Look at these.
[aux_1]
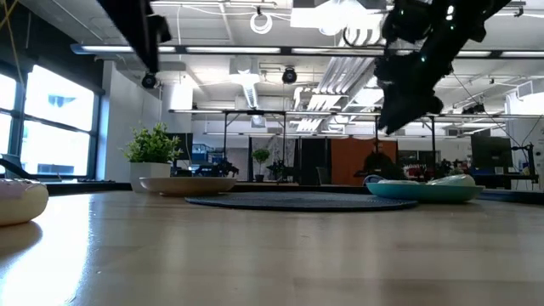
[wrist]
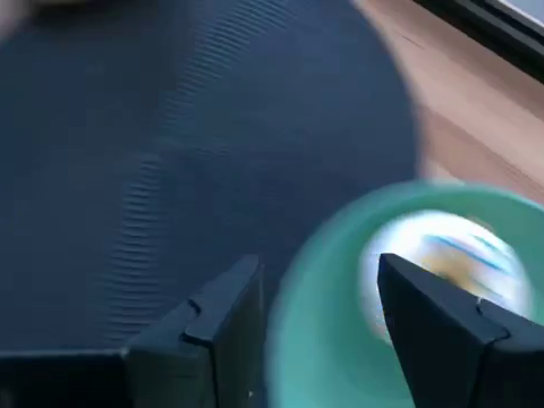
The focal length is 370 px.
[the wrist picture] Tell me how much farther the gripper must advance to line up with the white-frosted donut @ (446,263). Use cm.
around 8.0 cm
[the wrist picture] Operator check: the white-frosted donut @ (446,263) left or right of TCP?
right
